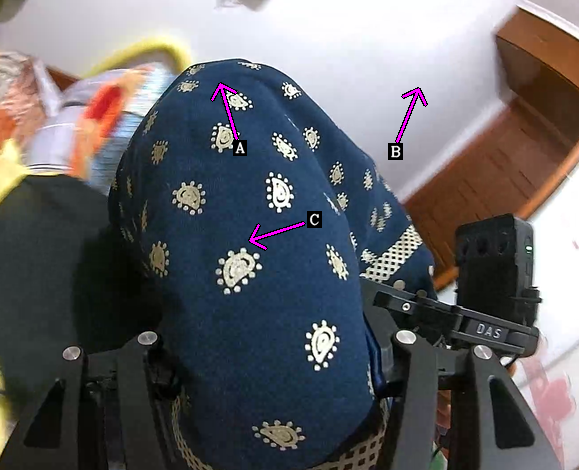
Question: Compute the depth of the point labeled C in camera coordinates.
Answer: 7.7cm

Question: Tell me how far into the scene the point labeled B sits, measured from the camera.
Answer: 146.8cm

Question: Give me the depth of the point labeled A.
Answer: 9.9cm

